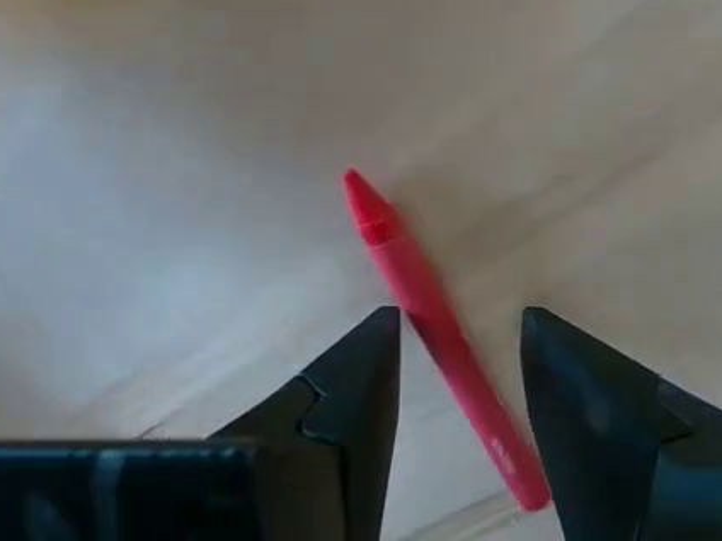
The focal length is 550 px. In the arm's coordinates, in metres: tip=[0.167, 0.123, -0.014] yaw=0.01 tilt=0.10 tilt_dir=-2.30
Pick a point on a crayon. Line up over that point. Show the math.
Crayon: at (433, 337)
Spot straight below the gripper: (469, 308)
Offset right in the picture: about -0.008 m
Offset up in the picture: about -0.005 m
Picture right, in the arm's axes = (cos(yaw), sin(yaw)) = (cos(0.01), sin(0.01)) = (1.000, 0.010)
Picture up, in the arm's axes = (-sin(yaw), cos(yaw)) = (-0.010, 1.000)
Move = offset right * picture right + offset up * picture up = -0.008 * (1.000, 0.010) + (-0.005) * (-0.010, 1.000) = (-0.008, -0.005) m
Target = tip + move = (0.167, 0.123) + (-0.008, -0.005) = (0.159, 0.118) m
Distance to move = sqrt((-0.008)^2 + (-0.005)^2) = 0.009 m
Already lined up (within 0.02 m)? 0.009 < 0.02, so yes
